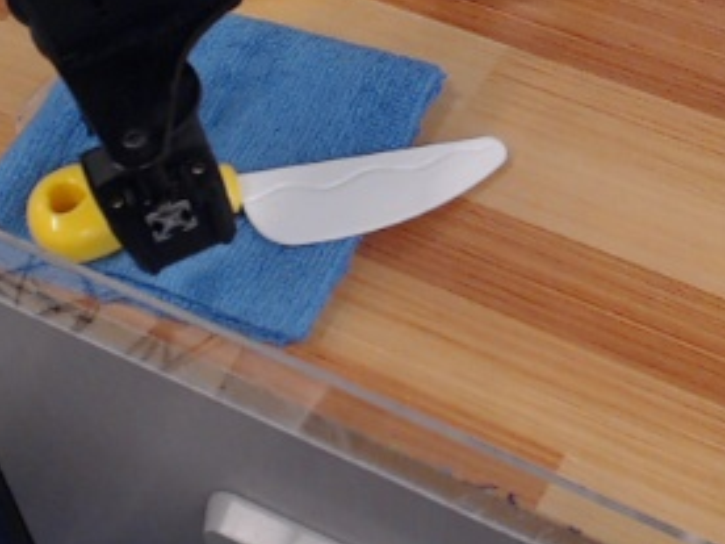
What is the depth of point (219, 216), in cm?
40.5
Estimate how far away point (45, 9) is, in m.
0.361
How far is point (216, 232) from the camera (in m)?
0.409
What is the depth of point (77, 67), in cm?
37.2
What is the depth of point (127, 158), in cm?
35.2
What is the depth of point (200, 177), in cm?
37.8
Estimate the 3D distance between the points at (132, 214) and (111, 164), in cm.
2.8
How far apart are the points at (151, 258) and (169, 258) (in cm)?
1.2
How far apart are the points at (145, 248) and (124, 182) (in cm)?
2.8
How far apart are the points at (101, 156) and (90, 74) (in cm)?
1.9
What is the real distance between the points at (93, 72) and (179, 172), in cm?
3.1
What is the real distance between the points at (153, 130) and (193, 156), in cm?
1.8
